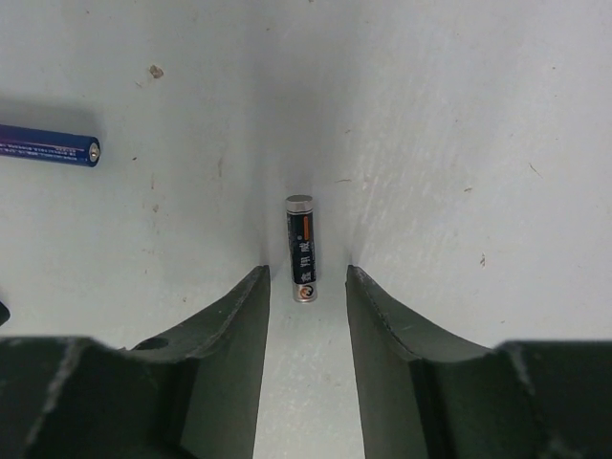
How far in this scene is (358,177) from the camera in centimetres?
14.0

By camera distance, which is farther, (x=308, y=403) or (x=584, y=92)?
(x=308, y=403)

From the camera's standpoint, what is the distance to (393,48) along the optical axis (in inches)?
4.89

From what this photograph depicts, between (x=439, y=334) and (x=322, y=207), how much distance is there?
0.074 metres

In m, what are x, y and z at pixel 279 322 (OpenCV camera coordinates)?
(-0.013, 0.039, 0.162)

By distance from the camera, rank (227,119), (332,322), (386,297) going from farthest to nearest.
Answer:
(332,322)
(227,119)
(386,297)

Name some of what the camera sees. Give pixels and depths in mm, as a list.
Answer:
- table (459, 115): 134 mm
- dark battery (301, 249): 142 mm
- blue battery (48, 147): 119 mm

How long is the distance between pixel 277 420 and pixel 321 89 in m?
0.154

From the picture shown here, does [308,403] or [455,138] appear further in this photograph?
[308,403]

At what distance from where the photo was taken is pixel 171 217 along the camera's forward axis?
14.1cm

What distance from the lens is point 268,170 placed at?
0.449ft

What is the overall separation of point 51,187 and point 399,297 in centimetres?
14.2

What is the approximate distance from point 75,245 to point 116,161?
0.038 m

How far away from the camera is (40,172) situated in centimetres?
13.1

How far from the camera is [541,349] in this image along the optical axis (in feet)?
0.111

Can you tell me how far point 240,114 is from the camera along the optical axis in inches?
5.07

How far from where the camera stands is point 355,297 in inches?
4.76

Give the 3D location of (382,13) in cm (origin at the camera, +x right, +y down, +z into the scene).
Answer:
(2.3, -7.1, 12.0)
